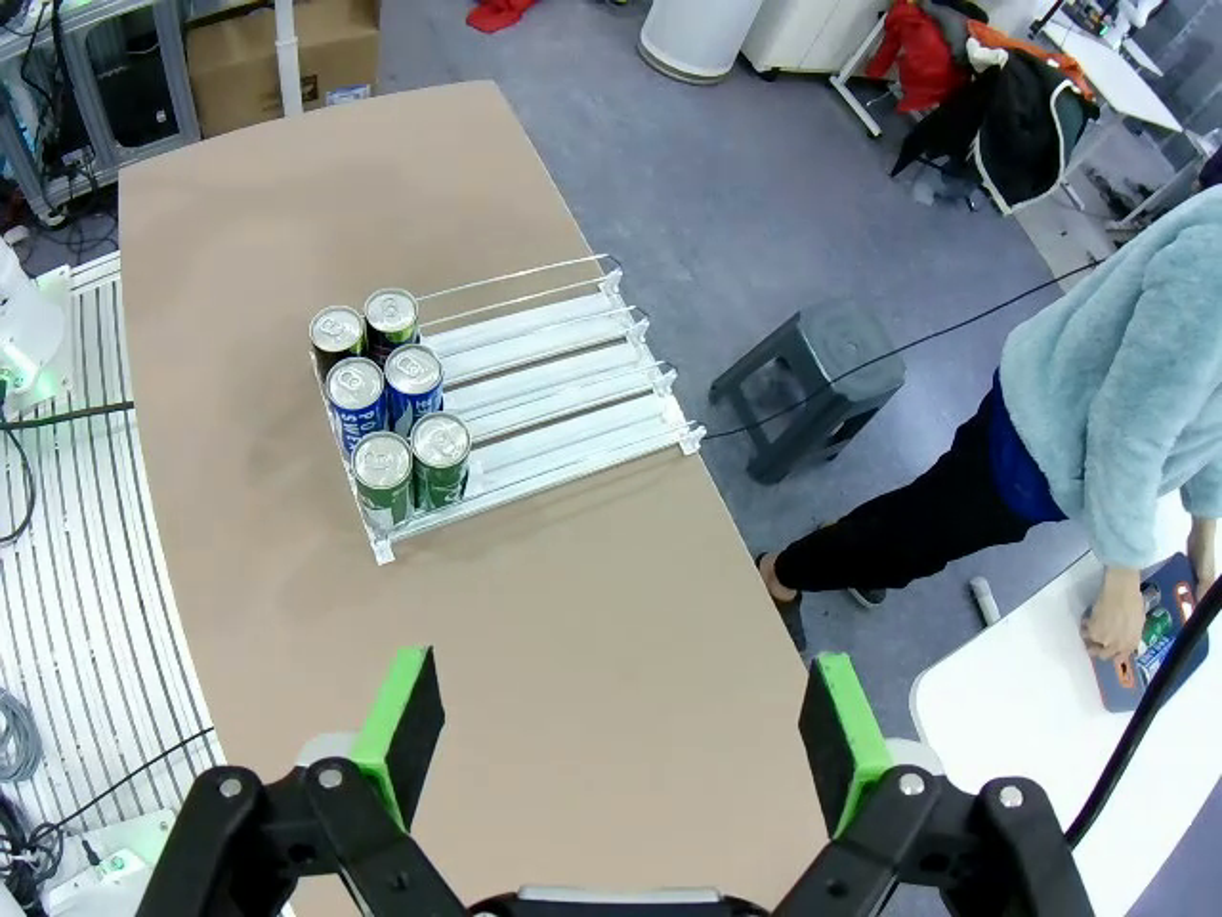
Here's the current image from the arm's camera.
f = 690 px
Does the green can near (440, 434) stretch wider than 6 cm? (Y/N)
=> N.
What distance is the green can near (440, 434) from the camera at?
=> 57.3 cm.
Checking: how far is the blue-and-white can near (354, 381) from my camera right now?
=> Somewhere near 57.0 cm.
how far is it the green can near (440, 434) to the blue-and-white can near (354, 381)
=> Roughly 9.2 cm.
